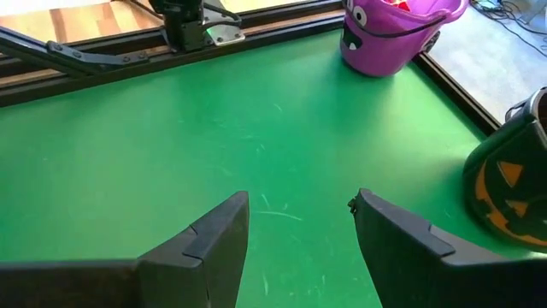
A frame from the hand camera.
Can you tell how much farther the camera is from point <484, 44> than from point <429, 58>? (in m) Answer: 1.665
what is distance of point <297, 68> to the camera
(in m) Answer: 0.452
Ranking point <531, 26> and point <55, 121> by distance from the camera, which comes out farther? Answer: point <531, 26>
